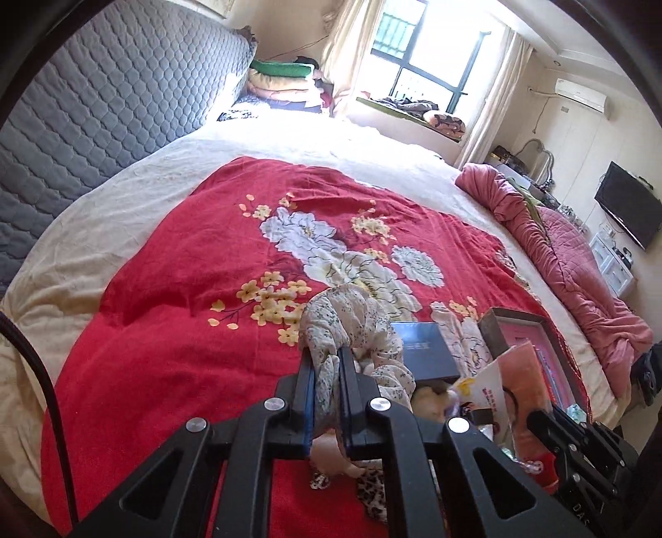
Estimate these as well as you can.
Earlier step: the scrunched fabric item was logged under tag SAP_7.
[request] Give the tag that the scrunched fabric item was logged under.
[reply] SAP_7
[request] What depth does the camera see pixel 312,337 at? Roughly is fine.
[reply] From the lens, pixel 312,337 is about 11 centimeters away.
[request] Is pixel 281,238 less than 90 centimeters away from where the picture was taken?
[reply] Yep
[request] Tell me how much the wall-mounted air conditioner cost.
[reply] Can't tell from the photo.
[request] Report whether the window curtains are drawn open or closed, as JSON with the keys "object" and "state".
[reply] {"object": "window curtains", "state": "open"}
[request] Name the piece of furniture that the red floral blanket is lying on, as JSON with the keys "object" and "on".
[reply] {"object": "red floral blanket", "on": "bed"}
